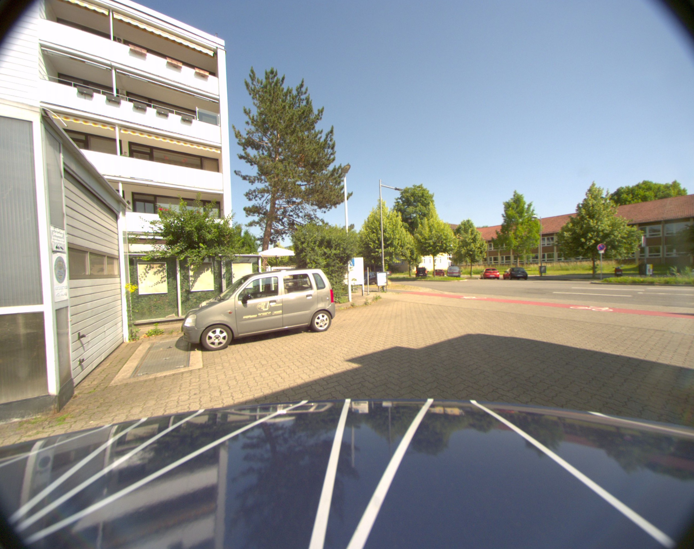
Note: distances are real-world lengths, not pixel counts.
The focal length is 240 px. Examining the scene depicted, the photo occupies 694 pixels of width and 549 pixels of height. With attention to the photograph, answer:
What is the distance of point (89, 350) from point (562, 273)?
1855 inches

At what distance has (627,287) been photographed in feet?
51.7

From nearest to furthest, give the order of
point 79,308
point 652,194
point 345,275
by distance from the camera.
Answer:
point 79,308, point 345,275, point 652,194

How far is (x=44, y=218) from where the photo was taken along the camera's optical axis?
9.21ft

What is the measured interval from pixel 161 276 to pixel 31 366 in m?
4.65

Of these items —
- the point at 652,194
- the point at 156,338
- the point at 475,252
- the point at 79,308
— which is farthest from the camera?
the point at 652,194

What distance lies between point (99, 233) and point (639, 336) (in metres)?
11.8

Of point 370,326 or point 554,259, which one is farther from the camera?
point 554,259

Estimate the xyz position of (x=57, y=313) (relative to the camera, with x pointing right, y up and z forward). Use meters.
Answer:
(-3.60, -0.44, 3.02)

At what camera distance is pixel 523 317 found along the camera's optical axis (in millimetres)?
8086

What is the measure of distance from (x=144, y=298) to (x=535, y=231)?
5069cm

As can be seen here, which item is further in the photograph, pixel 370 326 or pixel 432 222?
pixel 432 222

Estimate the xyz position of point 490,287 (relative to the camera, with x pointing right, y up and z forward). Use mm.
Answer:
(11928, -877, 20442)

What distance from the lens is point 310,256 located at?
28.9 ft

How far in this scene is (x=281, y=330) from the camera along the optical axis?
18.4 feet

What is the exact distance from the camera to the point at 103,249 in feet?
16.2

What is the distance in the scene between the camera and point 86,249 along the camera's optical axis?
4129 mm

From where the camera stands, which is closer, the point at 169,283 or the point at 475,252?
the point at 169,283

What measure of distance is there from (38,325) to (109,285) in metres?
4.41

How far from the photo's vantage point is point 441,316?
8461 millimetres

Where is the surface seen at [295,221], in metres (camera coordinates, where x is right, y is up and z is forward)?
(-4.07, 4.26, 18.65)

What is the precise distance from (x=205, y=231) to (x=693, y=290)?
24608 mm

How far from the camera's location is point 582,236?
73.0 ft
